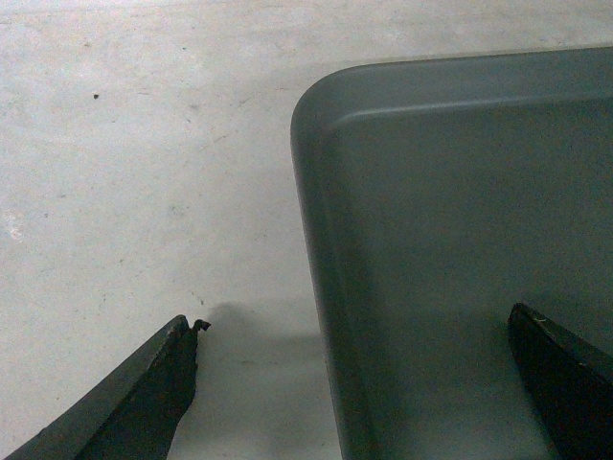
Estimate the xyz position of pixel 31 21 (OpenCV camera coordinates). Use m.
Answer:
(-0.141, -0.108, 0.195)

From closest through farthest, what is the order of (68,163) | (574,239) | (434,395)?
(434,395) < (574,239) < (68,163)

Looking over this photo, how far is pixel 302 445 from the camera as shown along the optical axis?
0.094 m

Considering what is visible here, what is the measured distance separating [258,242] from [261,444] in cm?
5.9

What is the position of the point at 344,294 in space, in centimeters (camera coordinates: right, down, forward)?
(0.9, 1.6, 10.9)

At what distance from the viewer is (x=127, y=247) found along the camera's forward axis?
0.407 feet

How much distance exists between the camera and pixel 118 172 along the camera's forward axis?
14.2cm

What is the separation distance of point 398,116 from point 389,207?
45 mm

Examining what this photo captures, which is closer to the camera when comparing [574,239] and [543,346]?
[543,346]

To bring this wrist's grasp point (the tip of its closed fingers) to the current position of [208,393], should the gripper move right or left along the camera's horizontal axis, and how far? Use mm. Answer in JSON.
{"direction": "left", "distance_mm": 35}

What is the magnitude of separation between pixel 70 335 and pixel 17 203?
5.8cm

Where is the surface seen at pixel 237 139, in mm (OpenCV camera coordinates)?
(-29, -39, 152)

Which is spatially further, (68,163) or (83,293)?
(68,163)

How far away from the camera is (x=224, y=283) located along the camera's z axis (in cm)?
11.7

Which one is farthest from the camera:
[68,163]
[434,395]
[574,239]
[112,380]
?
[68,163]

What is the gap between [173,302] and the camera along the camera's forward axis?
0.114 metres

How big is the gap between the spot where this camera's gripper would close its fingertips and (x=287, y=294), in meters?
0.023

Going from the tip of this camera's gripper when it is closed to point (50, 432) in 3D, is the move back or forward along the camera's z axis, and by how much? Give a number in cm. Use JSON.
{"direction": "back", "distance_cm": 3.7}

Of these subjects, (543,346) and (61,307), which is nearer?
(543,346)

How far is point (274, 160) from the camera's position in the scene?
0.147 metres

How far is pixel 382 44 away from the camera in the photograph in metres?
0.190

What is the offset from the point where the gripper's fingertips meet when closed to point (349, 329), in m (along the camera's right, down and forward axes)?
(0.001, 0.002, 0.004)

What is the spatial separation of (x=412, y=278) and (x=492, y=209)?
1.60 inches

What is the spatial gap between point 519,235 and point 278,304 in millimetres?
80

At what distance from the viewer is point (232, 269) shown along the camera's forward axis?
0.393ft

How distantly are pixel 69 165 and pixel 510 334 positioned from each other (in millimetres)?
157

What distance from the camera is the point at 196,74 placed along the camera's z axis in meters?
0.175
